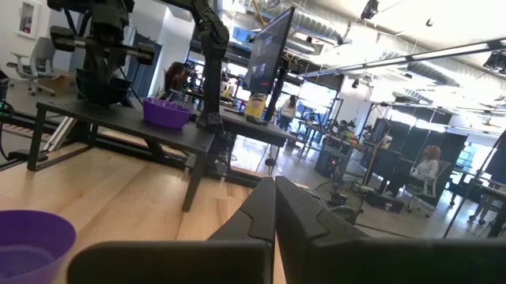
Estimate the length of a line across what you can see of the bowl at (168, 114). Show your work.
Actual span ≈ 10.2 cm
Edge pixels: (143, 107), (187, 120)
Apparent span = √((187 - 143)² + (120 - 107)²) = 46 px
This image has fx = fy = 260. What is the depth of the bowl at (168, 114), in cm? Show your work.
Depth = focal length · actual span / apparent span = 260 · 10.2 / 46 = 57.7 cm
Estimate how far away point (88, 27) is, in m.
0.529
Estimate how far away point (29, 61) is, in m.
3.454
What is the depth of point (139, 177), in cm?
61.6
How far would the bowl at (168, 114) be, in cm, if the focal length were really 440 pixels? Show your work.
Depth = focal length · actual span / apparent span = 440 · 10.2 / 46 = 97.6 cm
